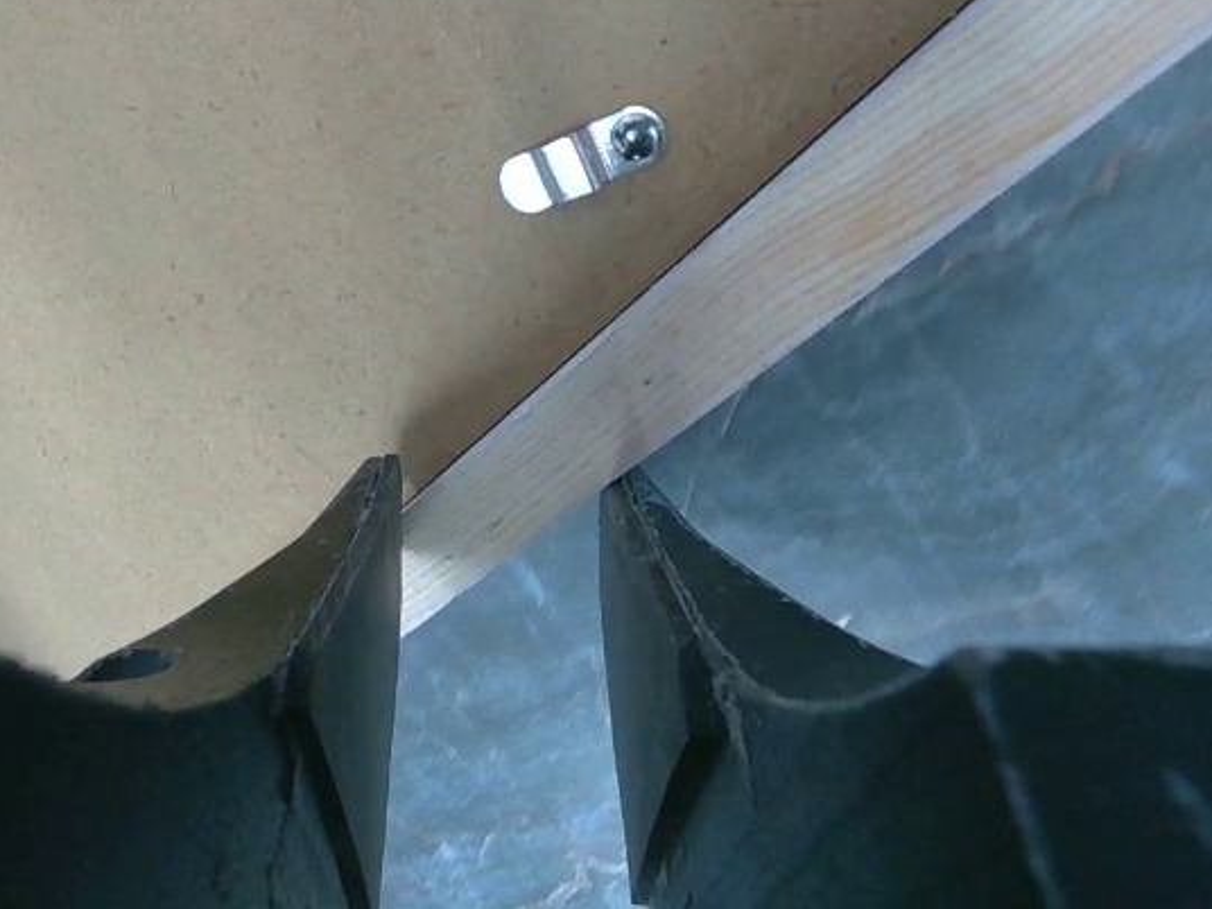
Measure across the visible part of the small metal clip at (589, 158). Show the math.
True size ≈ 2.3 cm
Opposite edges: (503, 196), (662, 126)
Size in the image = √((662 − 503)² + (196 − 126)²) = 174 px
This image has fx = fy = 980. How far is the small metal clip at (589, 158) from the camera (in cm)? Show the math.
Depth = focal length × true size / size in the image = 980 × 2.3 / 174 = 13.0 cm
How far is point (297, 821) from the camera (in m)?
0.074
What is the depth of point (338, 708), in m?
0.089
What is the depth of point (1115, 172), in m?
0.108
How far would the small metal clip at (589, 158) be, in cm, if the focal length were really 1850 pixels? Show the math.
Depth = focal length × true size / size in the image = 1850 × 2.3 / 174 = 24.5 cm
